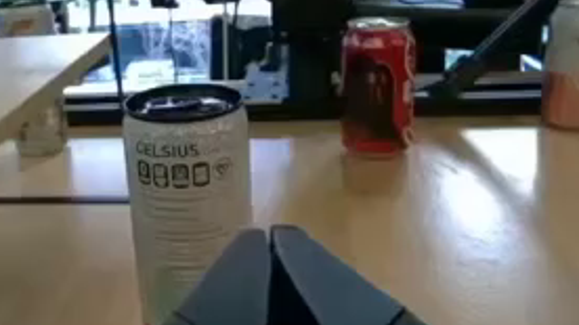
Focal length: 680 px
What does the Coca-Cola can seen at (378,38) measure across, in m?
0.06
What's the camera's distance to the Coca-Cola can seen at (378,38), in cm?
59
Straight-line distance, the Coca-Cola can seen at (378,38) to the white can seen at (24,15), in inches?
13
